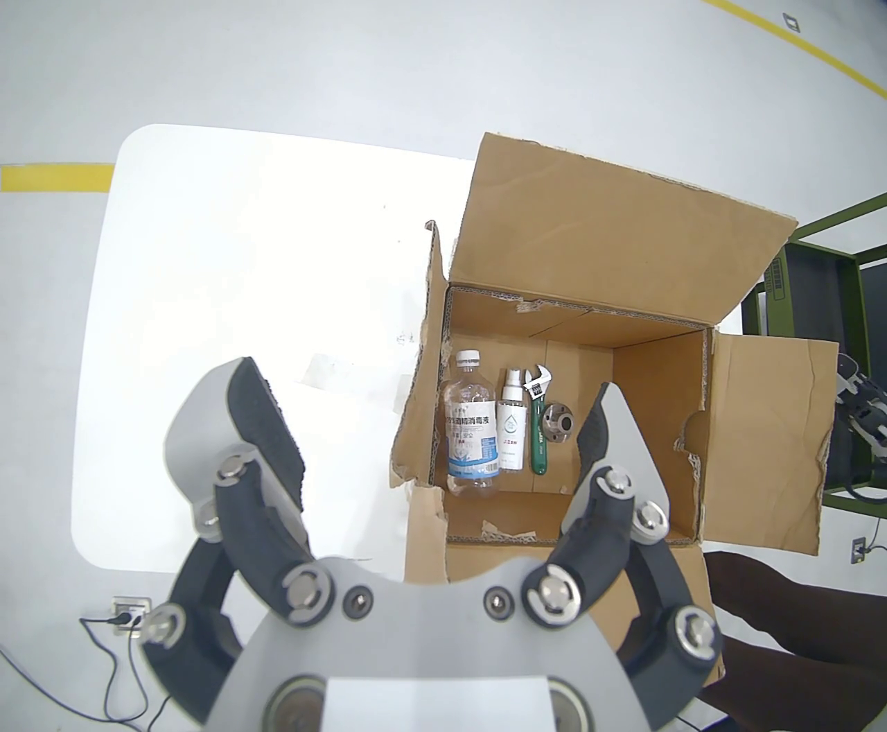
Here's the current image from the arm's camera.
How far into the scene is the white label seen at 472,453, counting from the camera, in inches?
Roughly 15.4 inches.
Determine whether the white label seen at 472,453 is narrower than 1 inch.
No.
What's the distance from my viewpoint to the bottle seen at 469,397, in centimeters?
Somewhere near 40.4 centimeters.
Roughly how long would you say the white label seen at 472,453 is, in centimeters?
Around 9.0 centimeters, longest side.
